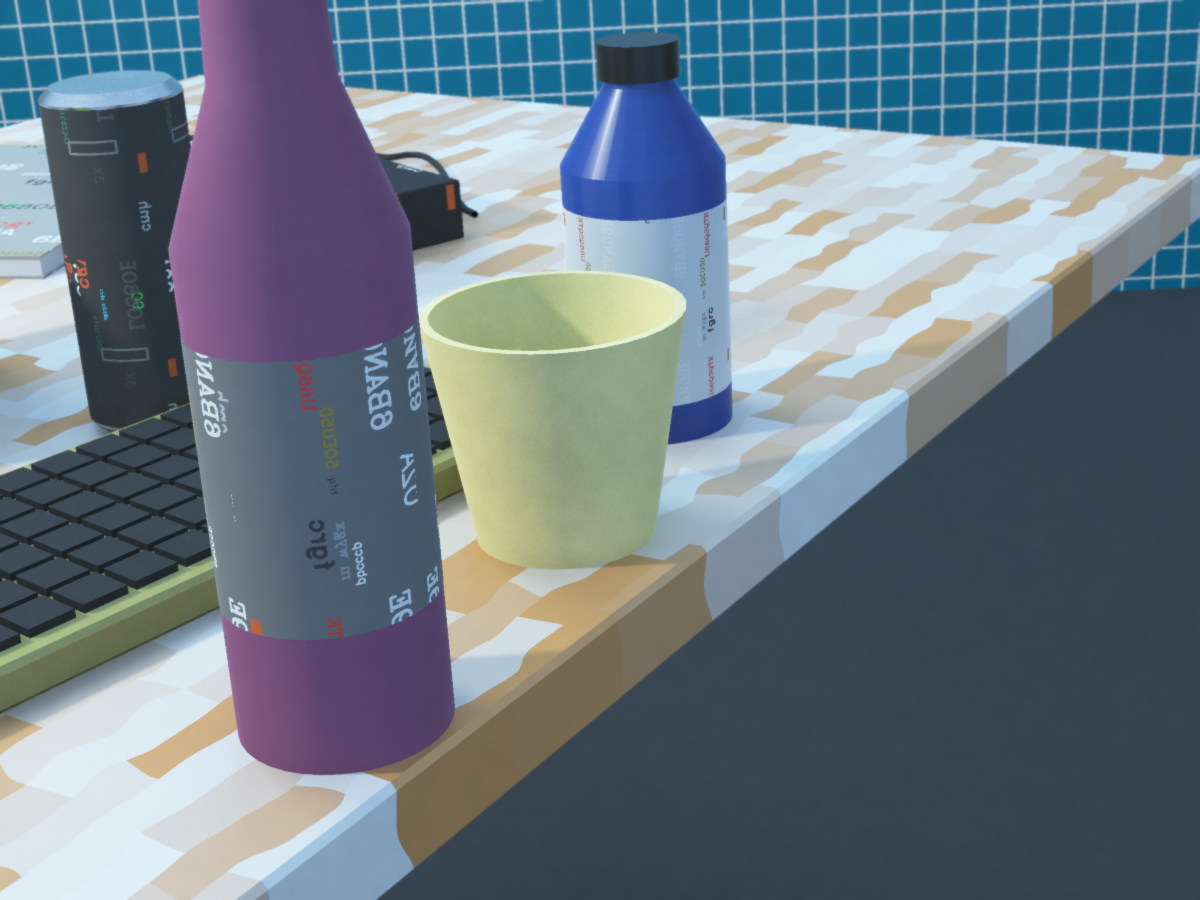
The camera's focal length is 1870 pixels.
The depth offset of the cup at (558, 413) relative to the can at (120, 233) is -13cm.
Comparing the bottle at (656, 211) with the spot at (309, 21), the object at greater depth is the bottle at (656, 211).
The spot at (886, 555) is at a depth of 219cm.
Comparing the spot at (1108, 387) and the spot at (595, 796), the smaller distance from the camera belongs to the spot at (595, 796).
